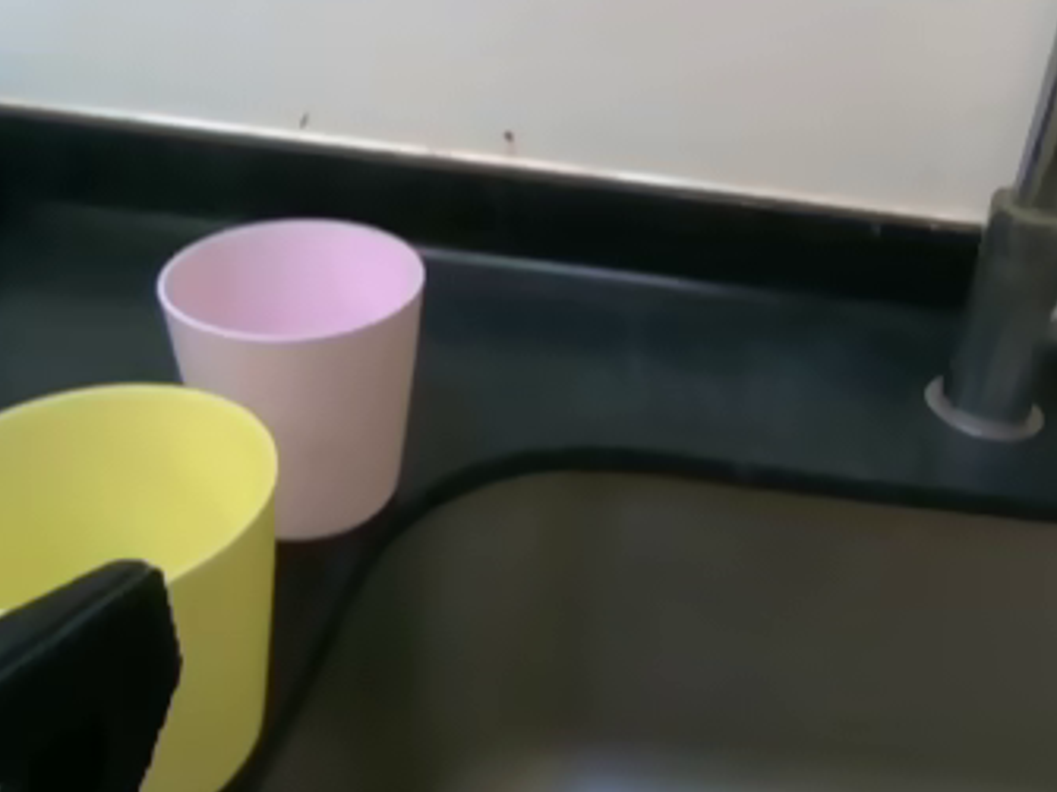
the pink cup at x=295, y=367 actual length:
10.4 cm
the pink cup at x=295, y=367 aperture needed:
6.6 cm
distance camera to the pink cup at x=295, y=367:
29.4 cm
